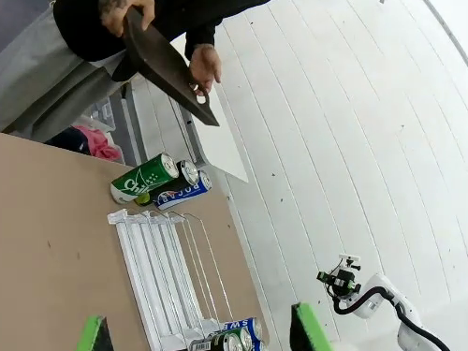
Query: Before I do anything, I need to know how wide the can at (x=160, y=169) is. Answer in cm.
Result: About 5 cm across.
